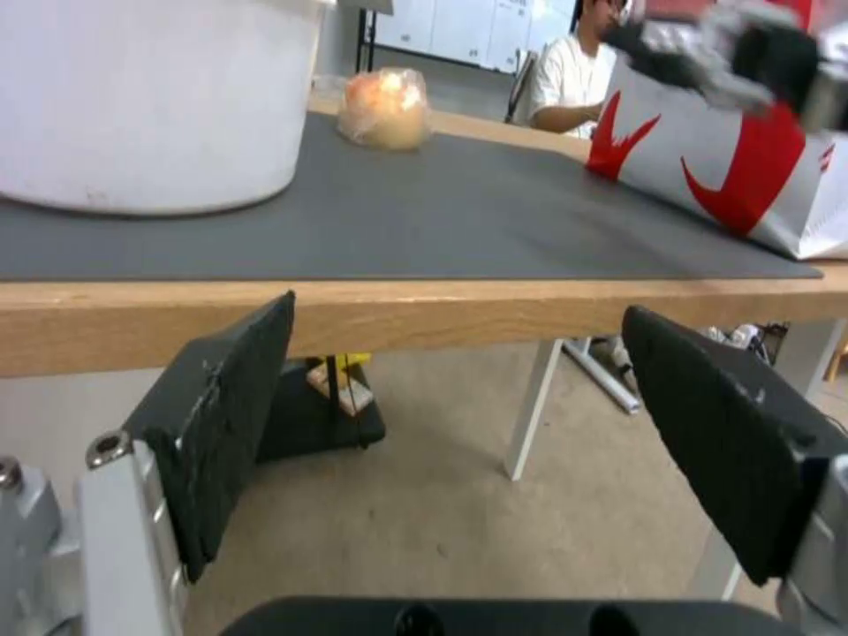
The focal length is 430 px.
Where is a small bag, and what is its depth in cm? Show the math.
Location: (386, 109)
Edge pixels: (339, 109), (428, 109)
Size in the image = 428 - 339 = 89 px
Real size: about 9.8 cm
Depth = focal length * real size / size in the image = 430 * 9.8 / 89 = 47.3 cm
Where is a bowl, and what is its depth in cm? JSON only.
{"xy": [149, 96], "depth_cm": 18.8}
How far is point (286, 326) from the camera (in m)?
0.126
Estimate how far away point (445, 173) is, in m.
0.420
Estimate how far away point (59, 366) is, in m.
0.161
